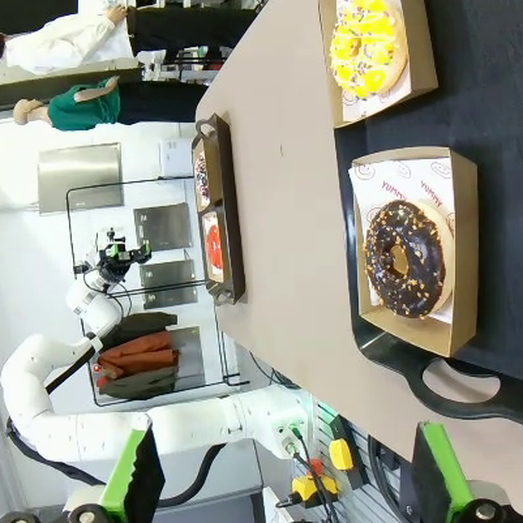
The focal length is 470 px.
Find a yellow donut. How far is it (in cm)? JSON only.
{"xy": [368, 50], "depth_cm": 33.8}
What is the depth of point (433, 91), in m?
0.327
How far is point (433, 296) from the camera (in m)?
0.332
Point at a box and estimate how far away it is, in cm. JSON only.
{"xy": [440, 337], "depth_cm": 33.1}
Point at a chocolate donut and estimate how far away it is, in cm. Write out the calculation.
Position in the image: (402, 230)
Endpoints: (405, 202), (405, 316)
Span in the image = 316 - 202 = 114 px
Actual span ~ 8.7 cm
Depth = focal length * actual span / span in the image = 470 * 8.7 / 114 = 35.9 cm
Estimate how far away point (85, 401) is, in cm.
425.7
